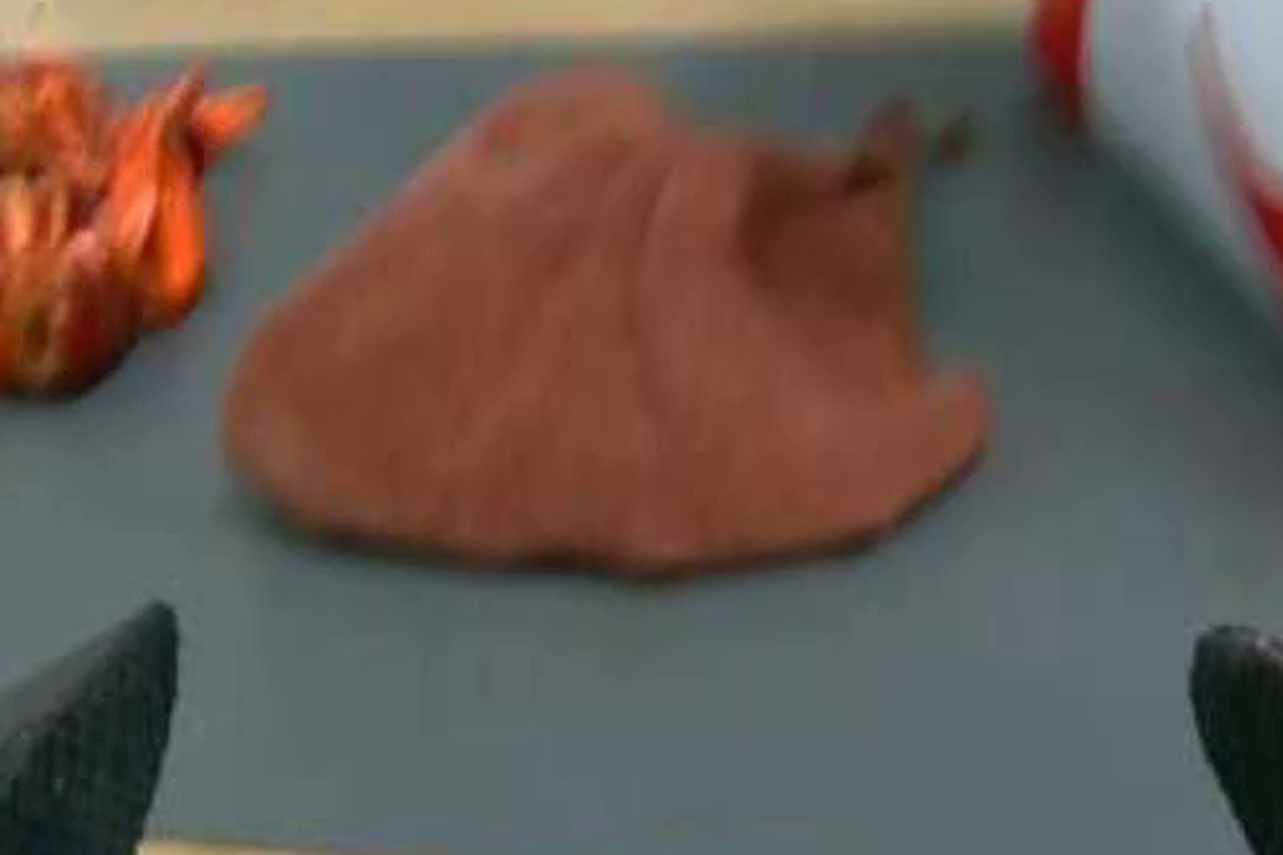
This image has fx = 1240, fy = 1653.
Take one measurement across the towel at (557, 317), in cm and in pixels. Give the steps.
True size ≈ 14.8 cm
Edges: (284, 297), (920, 344)
Apparent size = √((920 − 284)² + (344 − 297)²) = 638 px
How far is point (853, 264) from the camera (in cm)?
31.2
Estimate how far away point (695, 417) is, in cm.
24.2
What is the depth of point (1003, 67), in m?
0.48
